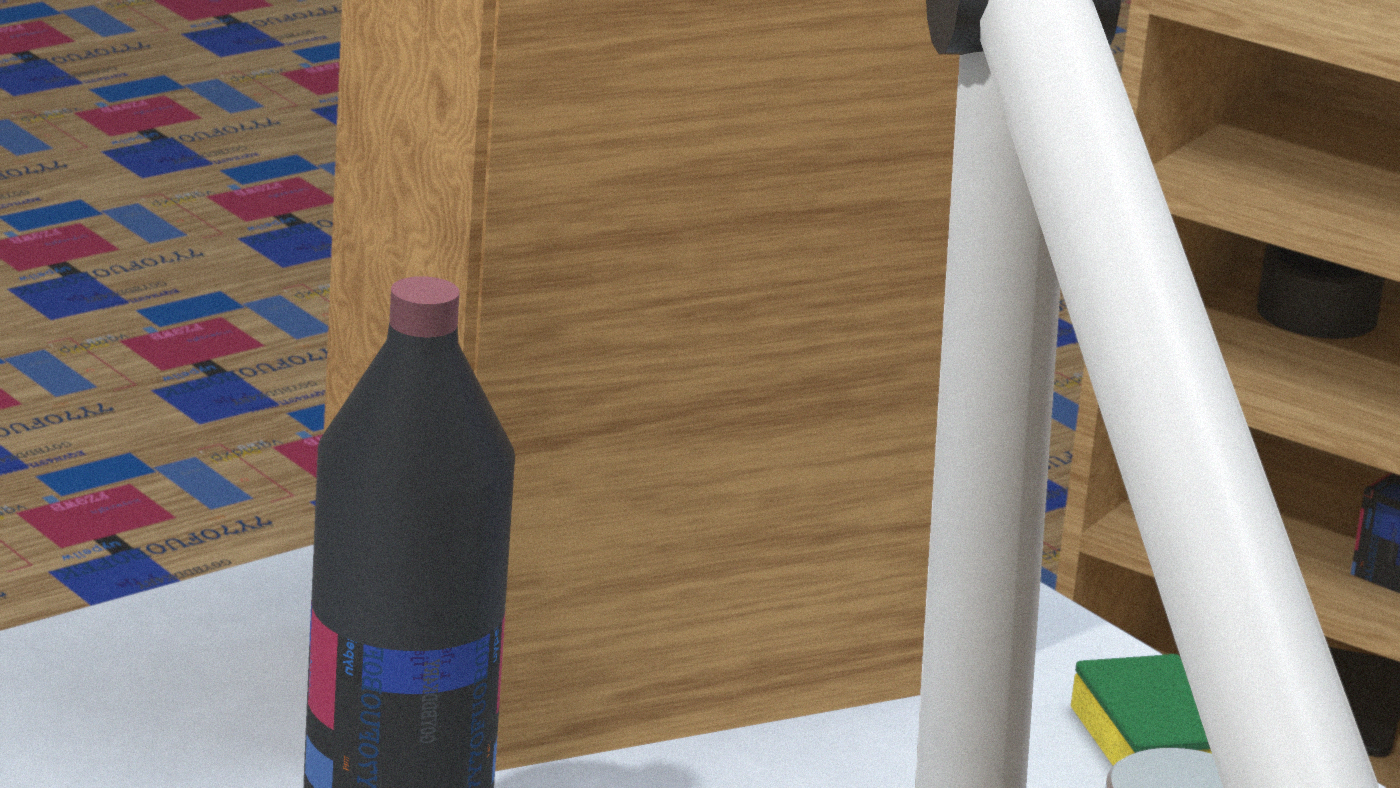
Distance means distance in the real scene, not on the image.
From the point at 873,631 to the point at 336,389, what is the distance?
0.302 metres

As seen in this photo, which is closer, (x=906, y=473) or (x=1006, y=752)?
(x=1006, y=752)

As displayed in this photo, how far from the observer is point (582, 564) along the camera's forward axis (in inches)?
79.19

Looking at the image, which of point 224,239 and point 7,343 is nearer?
point 7,343

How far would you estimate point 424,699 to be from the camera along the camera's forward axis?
183.6 cm

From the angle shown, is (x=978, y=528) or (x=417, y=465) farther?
(x=417, y=465)

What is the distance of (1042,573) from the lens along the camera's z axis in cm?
387.4

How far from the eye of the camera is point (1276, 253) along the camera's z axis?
3277mm

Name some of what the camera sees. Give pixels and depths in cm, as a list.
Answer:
- bottle (410, 565): 180.6 cm

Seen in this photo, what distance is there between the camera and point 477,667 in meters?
1.845

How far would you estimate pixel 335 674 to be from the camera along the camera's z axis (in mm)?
1842

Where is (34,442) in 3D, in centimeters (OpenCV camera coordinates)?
(-64.2, 4.7, 396.1)

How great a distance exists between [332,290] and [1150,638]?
4.825ft

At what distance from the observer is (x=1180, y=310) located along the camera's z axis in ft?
4.494

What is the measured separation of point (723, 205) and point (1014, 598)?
42.6 centimetres

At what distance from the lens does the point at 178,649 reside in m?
2.128

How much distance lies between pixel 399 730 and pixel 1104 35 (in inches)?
20.50

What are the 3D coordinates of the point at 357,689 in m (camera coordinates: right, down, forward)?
(-0.153, 0.132, 1.837)
